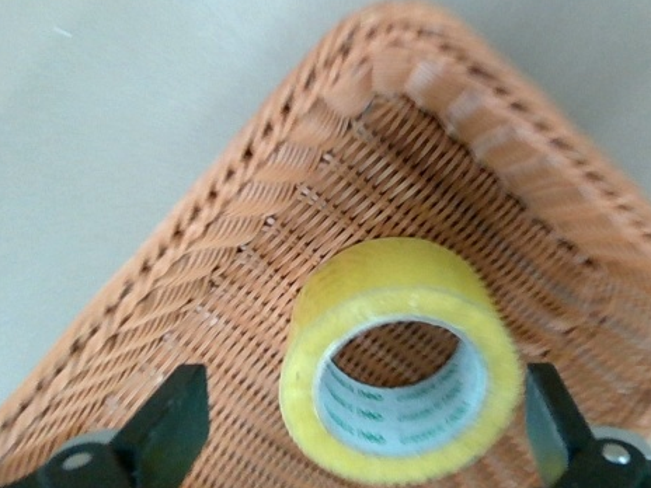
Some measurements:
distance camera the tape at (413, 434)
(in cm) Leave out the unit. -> 27.3
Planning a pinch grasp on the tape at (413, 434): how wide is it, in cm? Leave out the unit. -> 10.6
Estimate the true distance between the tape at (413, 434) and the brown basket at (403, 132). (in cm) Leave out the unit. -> 15.2
